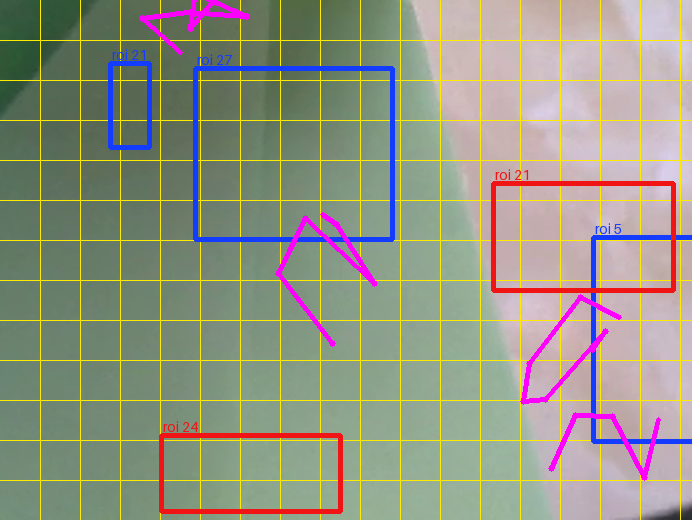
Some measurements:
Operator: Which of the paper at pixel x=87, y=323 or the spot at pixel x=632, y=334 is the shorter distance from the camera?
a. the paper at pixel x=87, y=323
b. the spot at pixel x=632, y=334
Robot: a
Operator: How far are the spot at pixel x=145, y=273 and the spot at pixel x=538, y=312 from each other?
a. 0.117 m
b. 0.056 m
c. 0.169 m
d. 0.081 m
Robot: b
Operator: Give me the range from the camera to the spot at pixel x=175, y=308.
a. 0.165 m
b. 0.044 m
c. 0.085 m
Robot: c
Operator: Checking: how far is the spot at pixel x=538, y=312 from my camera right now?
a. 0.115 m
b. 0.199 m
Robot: a
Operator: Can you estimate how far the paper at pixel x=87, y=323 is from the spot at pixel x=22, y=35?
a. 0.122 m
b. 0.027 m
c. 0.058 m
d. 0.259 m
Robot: b
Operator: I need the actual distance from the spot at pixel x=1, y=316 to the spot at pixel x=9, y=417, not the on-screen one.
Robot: 0.009 m
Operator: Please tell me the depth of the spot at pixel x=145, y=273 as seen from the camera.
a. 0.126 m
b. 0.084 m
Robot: b
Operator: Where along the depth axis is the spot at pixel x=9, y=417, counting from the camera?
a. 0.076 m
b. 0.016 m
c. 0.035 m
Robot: a
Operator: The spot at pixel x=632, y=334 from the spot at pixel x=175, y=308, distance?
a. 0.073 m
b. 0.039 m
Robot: a
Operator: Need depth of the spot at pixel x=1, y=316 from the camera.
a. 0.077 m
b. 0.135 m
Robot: a
